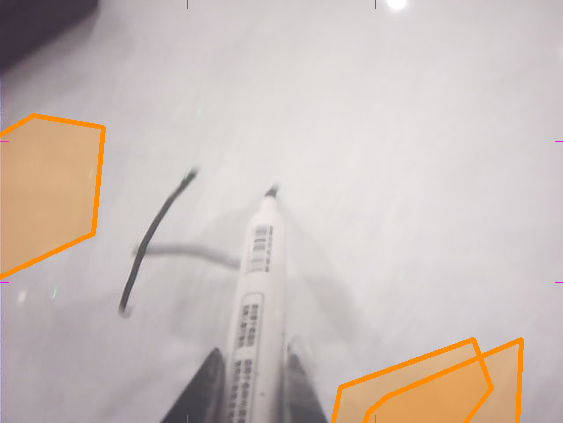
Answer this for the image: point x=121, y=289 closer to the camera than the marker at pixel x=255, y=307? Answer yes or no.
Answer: no
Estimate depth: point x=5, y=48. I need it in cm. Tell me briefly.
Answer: The range from the camera to point x=5, y=48 is 16.0 centimetres.
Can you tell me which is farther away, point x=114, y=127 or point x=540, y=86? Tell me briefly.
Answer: Of the two, point x=114, y=127 and point x=540, y=86, the farther is point x=114, y=127.
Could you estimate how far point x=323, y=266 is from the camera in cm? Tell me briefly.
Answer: Relative to the camera, point x=323, y=266 sits at a depth of 17.3 centimetres.
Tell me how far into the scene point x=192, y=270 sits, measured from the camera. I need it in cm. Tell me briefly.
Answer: From the viewpoint of this photo, point x=192, y=270 is 18.3 centimetres away.
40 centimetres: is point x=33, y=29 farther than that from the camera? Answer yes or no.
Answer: no
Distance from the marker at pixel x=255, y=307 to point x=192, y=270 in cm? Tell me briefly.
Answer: Going straight from point x=192, y=270 to the marker at pixel x=255, y=307 covers 8.6 centimetres.
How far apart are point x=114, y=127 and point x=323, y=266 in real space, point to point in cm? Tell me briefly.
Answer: A straight line from point x=114, y=127 to point x=323, y=266 would be 10.8 centimetres long.
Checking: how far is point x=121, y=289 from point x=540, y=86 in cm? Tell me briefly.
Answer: The distance from point x=121, y=289 to point x=540, y=86 is 19.4 centimetres.
